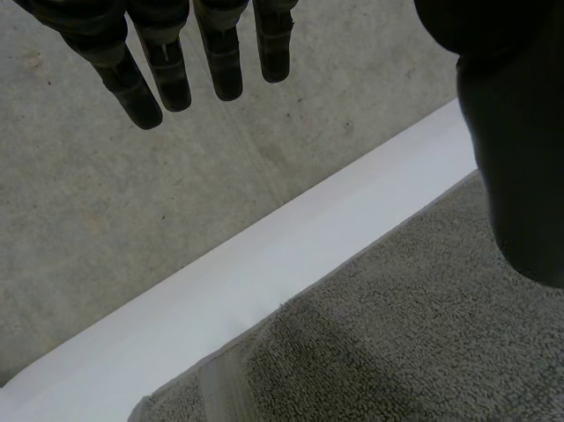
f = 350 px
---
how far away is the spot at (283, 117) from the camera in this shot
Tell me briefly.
The spot at (283, 117) is at a depth of 68.9 cm.
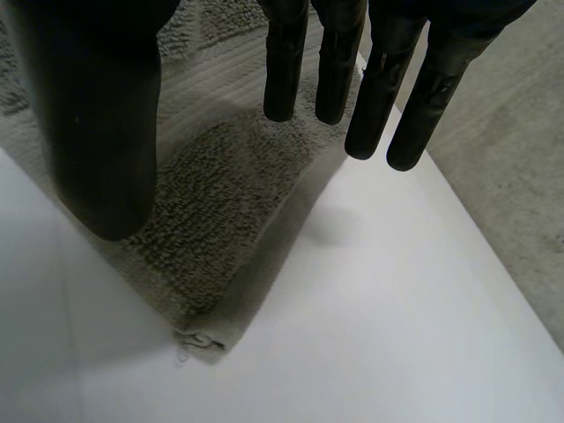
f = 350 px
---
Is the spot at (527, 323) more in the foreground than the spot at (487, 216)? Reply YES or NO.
YES
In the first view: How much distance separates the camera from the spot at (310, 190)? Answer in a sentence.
The photo places the spot at (310, 190) at a depth of 70.8 cm.
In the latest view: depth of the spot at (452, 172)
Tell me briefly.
The spot at (452, 172) sits 54.3 cm from the camera.
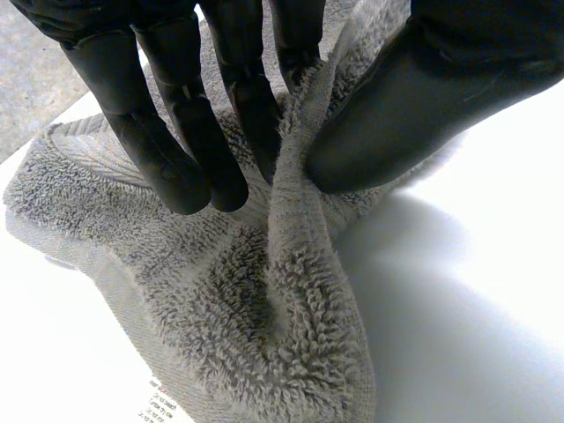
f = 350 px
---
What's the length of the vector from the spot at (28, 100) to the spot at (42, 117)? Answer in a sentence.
The distance separating the spot at (28, 100) and the spot at (42, 117) is roughly 3.2 cm.
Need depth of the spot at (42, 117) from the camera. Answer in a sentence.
From the viewpoint of this photo, the spot at (42, 117) is 59.8 cm away.
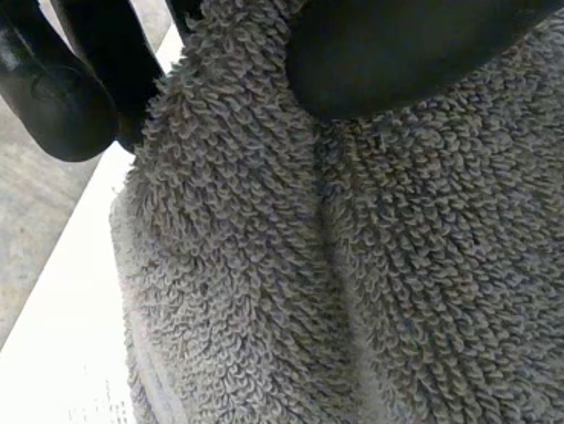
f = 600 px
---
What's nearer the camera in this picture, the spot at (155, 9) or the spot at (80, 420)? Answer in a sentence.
Comparing the spot at (155, 9) and the spot at (80, 420), the smaller distance from the camera belongs to the spot at (80, 420).
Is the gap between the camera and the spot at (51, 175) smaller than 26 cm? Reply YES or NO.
NO
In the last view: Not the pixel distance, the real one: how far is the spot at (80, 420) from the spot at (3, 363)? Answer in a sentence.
distance from the spot at (80, 420) to the spot at (3, 363) is roughly 17.6 cm
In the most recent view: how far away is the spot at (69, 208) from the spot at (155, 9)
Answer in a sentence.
Measured in 3D, the distance from the spot at (155, 9) to the spot at (69, 208) is 25.9 cm.
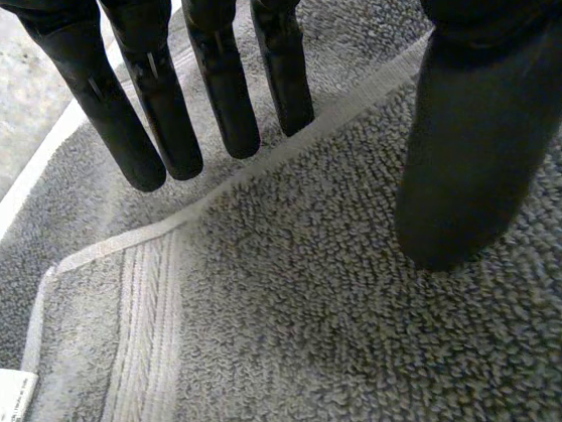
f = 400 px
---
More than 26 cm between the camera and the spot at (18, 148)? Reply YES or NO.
YES
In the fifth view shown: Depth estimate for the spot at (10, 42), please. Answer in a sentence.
The estimated depth of the spot at (10, 42) from the camera is 52.2 cm.
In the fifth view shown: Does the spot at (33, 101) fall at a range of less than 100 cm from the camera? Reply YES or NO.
YES
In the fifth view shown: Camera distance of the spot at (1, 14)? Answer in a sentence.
The spot at (1, 14) appears at a camera distance of 51.7 cm.
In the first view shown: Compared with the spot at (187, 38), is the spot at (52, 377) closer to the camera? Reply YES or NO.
YES
